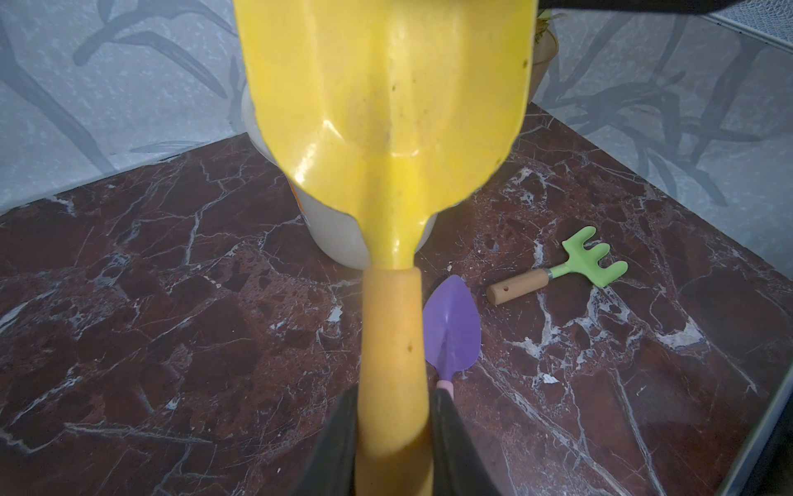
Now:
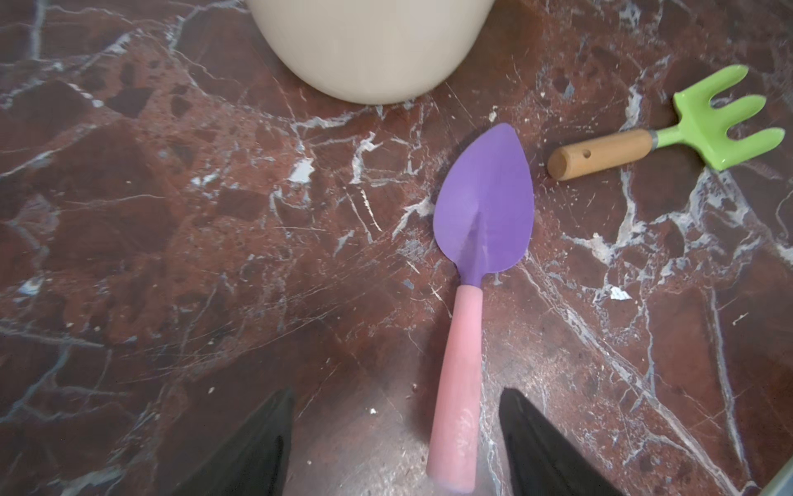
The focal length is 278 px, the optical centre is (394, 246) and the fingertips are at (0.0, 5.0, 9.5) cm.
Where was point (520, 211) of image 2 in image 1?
[470, 328]
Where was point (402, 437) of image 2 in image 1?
out of view
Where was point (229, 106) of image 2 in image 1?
[292, 279]
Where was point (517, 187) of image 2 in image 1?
[466, 313]
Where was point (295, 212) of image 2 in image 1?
[331, 341]
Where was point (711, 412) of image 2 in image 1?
[635, 467]
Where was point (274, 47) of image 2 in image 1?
[318, 242]
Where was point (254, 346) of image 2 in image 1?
[306, 435]
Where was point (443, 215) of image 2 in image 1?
[424, 334]
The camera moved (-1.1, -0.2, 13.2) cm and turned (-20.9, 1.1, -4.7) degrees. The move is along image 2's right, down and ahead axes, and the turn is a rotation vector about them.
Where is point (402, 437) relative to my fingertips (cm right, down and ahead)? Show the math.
Same point in image 1: out of view, so can't triangulate
Depth ~ 17.3 cm
Right of the camera ~ 0.5 cm
Down from the camera ~ 11.1 cm
From the fingertips = (right, down, depth) - fingertips = (0.5, 11.1, 17.3) - (0.0, 5.0, 9.5) = (0.5, 6.1, 7.8) cm
Between the fingers? no
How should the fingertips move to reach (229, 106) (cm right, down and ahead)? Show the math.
Same point in image 1: (292, 279)
Lens distortion: small, but non-square pixels can throw off triangulation
Depth ~ 20.5 cm
Right of the camera ~ -12.2 cm
Down from the camera ~ -9.6 cm
From the fingertips = (right, down, depth) - fingertips = (-12.2, -9.6, 20.5) - (0.0, 5.0, 9.5) = (-12.2, -14.6, 11.0) cm
Between the fingers? no
